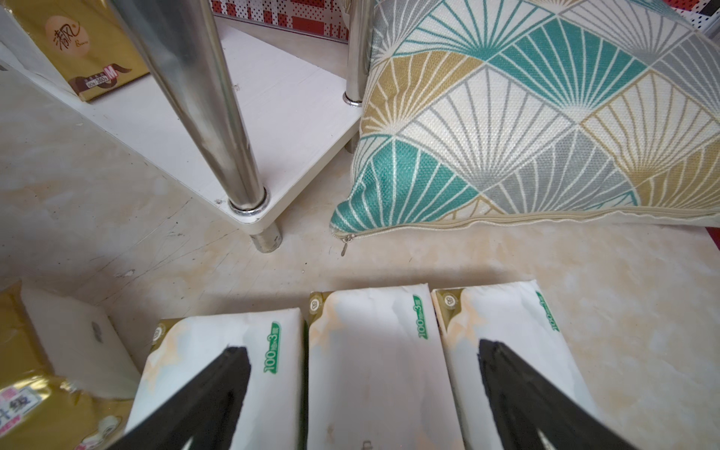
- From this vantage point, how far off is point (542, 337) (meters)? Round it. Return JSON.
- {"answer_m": 0.17}
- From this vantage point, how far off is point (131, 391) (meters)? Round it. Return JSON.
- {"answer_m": 0.16}
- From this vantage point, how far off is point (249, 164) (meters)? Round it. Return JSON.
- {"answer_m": 0.17}
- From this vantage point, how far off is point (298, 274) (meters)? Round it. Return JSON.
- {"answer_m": 0.24}
